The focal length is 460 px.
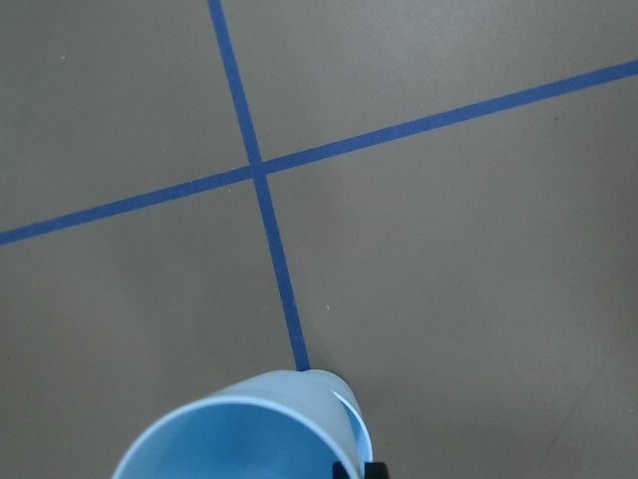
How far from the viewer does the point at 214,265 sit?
0.347 meters

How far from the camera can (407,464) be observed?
32.5 cm

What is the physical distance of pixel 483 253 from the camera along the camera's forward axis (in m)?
0.327

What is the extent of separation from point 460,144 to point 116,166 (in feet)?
0.858

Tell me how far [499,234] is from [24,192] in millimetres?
366

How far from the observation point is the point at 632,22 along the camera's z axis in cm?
32.7

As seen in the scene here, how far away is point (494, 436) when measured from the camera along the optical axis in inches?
12.54

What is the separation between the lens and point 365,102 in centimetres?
34.3

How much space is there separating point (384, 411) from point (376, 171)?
17.3 centimetres

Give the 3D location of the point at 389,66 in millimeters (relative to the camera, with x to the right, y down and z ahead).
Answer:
(53, -128, 343)

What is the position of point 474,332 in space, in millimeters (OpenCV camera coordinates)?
(110, 66, 325)

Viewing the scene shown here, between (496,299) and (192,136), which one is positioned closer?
(496,299)

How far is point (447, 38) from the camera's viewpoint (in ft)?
1.115

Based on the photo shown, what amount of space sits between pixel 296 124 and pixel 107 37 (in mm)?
170

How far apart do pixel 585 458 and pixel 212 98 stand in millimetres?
370

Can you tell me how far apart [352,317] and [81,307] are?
208mm

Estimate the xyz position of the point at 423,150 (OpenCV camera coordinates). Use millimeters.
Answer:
(77, -65, 336)

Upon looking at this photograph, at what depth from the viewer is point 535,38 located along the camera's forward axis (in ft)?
1.093

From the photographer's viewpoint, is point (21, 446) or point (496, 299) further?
point (21, 446)

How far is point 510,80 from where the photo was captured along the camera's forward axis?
333 mm
